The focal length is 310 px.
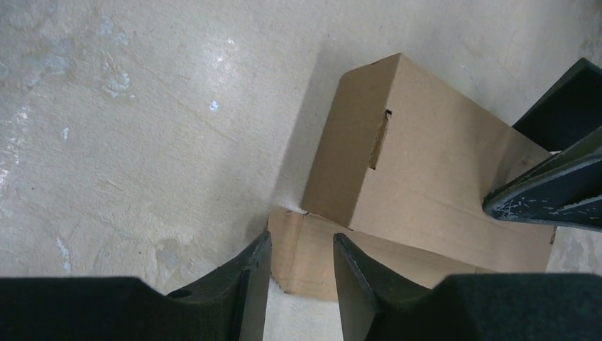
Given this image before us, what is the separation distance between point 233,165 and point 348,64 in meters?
0.10

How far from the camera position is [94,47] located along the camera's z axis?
13.9 cm

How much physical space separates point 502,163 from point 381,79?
0.10m

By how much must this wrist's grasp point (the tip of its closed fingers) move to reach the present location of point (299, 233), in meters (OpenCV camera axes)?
(-0.002, 0.009, 0.037)

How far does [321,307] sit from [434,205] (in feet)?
0.32

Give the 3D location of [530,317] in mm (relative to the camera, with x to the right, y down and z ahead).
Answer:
(23, 15, 32)

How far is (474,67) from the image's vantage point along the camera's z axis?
9.81 inches

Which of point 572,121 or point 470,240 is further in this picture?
point 572,121

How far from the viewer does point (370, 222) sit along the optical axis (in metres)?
0.15

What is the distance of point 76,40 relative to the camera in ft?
0.45

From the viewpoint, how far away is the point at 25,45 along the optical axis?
12.8 centimetres

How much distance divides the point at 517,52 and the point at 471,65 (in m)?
0.06

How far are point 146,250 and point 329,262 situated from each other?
0.10m

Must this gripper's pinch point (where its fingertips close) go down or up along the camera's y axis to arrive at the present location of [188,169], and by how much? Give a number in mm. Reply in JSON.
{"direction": "up", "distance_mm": 29}

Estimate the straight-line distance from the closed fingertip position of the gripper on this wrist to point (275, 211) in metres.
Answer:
0.04

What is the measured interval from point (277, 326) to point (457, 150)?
149 millimetres

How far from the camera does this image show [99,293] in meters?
0.03

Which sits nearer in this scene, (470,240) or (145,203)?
(145,203)

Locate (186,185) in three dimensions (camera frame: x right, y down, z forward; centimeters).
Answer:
(-6.3, 0.6, 16.0)

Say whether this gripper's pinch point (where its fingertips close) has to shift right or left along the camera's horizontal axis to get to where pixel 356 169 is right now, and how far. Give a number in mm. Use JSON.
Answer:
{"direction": "right", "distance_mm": 26}

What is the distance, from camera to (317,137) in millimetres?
191

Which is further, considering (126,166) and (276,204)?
(276,204)

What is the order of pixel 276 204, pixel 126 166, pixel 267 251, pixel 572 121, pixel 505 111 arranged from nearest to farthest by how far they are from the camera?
pixel 267 251 → pixel 126 166 → pixel 276 204 → pixel 572 121 → pixel 505 111

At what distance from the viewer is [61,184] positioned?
5.40 inches

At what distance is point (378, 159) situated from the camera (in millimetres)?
148

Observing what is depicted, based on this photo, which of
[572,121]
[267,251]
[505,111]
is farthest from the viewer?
[505,111]

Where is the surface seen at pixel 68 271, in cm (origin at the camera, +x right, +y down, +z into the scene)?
(-11.0, 4.4, 14.0)
